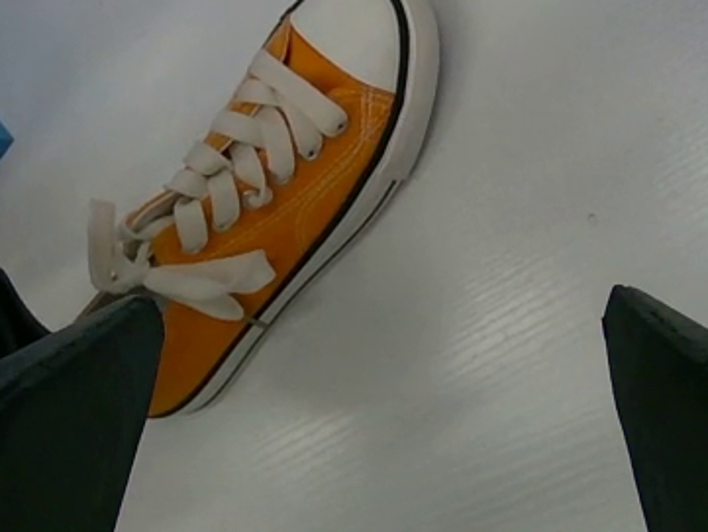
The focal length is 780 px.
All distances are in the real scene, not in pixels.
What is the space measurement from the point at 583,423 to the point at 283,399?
0.14 metres

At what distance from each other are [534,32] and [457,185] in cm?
7.5

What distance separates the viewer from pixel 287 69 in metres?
0.33

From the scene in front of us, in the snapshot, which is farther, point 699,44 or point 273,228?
point 273,228

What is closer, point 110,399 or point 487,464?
point 110,399

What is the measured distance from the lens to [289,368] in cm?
38.2

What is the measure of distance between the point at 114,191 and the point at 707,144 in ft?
1.01

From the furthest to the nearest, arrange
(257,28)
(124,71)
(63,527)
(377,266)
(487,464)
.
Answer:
1. (124,71)
2. (257,28)
3. (377,266)
4. (487,464)
5. (63,527)

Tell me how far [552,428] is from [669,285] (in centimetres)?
7.7

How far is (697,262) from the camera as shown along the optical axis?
29.7 cm

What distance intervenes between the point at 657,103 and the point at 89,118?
31.2cm

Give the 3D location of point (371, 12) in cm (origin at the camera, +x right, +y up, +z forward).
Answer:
(0.7, 10.7, 32.1)

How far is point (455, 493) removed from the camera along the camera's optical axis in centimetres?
34.2

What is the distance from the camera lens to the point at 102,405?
126mm

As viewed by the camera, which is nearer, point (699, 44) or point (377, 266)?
point (699, 44)

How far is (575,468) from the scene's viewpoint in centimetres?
31.8

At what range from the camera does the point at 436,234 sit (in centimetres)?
34.8

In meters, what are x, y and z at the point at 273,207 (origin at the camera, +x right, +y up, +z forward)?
(-0.034, 0.026, 0.337)

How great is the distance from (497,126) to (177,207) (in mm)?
142

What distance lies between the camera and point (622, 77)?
12.25 inches

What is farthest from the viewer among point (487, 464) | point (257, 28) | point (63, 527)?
point (257, 28)

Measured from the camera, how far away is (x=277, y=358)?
0.39 metres

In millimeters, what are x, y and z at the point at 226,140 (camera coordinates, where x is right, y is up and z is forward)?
(-54, 54, 334)
